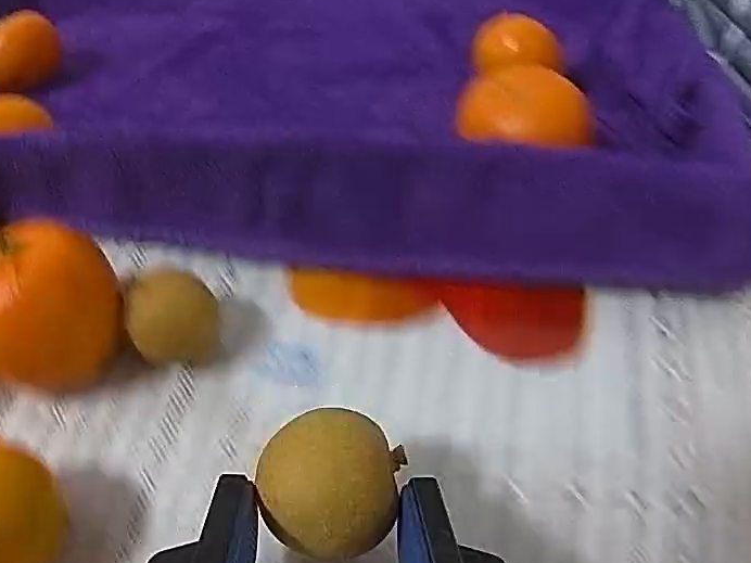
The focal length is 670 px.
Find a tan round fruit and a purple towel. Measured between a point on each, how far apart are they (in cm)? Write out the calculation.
Tan round fruit: at (323, 472), depth ≈ 11.0 cm
Purple towel: at (257, 90), depth ≈ 24.2 cm
Gap in the image plane ≈ 11.7 cm
Depth gap = 24.2 − 11.0 = 13.2 cm
Straight-line distance = √(gap in the image plane² + depth gap²) = √(11.7² + 13.2²) = 17.6 cm
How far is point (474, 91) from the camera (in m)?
0.19
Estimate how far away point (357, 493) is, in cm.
10.9
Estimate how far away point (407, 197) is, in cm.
16.7
